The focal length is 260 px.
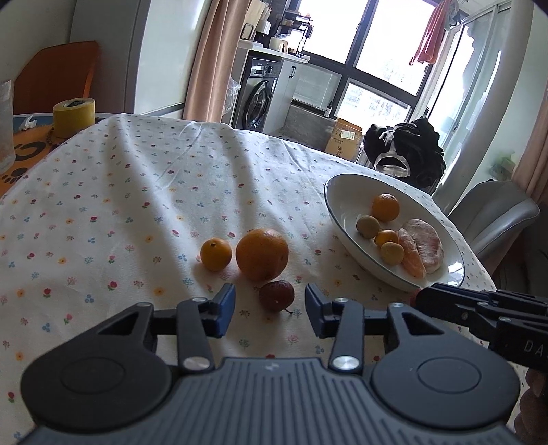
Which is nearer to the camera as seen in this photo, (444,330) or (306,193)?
(444,330)

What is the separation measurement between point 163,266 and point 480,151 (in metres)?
1.39

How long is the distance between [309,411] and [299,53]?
2.82 meters

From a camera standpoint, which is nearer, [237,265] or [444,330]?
[444,330]

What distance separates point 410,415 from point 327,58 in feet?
9.50

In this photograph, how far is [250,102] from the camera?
62.16 inches

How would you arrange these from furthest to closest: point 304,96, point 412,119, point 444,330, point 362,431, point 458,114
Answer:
1. point 304,96
2. point 412,119
3. point 458,114
4. point 444,330
5. point 362,431

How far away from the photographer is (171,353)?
5.40 inches

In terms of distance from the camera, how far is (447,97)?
141.3 cm

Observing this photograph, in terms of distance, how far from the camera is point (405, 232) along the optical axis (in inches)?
10.98

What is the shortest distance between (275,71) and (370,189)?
70.95 inches

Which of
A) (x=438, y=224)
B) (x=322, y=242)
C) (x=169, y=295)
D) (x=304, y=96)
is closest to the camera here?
(x=169, y=295)

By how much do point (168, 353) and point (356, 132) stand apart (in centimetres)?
247.5

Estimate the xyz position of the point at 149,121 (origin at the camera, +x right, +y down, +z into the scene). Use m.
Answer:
(-0.220, -0.194, 0.394)

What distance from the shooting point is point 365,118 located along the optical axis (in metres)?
2.46

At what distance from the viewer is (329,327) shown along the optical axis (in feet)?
0.31

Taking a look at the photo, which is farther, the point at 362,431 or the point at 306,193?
the point at 306,193

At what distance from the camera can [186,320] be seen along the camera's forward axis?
81 mm

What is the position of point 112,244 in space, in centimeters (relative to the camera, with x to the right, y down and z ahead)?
(-13.2, 1.3, 18.2)

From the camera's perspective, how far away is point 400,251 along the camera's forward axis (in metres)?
0.25

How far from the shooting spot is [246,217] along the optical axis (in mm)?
258

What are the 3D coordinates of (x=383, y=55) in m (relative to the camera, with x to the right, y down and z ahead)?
(1.135, -1.762, 1.965)

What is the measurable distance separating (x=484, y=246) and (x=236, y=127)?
1.57m
